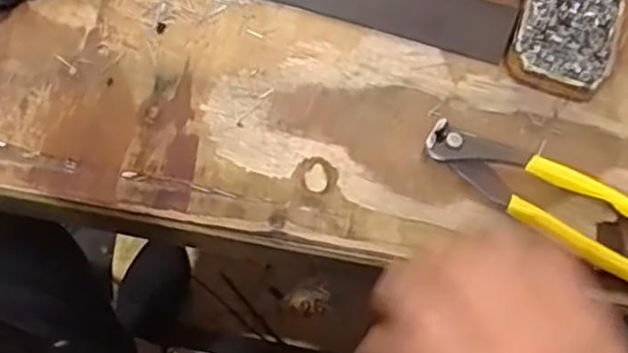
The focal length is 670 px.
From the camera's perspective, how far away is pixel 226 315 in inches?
42.17

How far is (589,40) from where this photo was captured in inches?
17.68

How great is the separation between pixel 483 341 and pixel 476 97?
0.198 metres

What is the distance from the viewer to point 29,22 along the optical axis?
1.399 ft

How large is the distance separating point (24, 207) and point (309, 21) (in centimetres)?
22.1

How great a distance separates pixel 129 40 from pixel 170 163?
92 mm

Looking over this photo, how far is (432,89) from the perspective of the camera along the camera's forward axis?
44.0 centimetres

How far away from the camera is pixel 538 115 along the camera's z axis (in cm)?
43.8

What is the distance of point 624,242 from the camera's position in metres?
0.412

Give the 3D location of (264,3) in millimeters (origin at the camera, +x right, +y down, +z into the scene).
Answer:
(-35, -118, 450)

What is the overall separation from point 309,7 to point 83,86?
0.159m

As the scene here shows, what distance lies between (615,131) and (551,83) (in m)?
0.053

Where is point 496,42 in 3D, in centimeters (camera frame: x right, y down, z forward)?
(11.9, -8.9, 45.5)

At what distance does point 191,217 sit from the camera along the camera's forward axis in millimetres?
389

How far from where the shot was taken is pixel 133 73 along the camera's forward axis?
41.9cm

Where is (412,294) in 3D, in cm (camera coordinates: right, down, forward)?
(4.3, 5.2, 30.8)

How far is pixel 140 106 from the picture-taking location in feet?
1.347
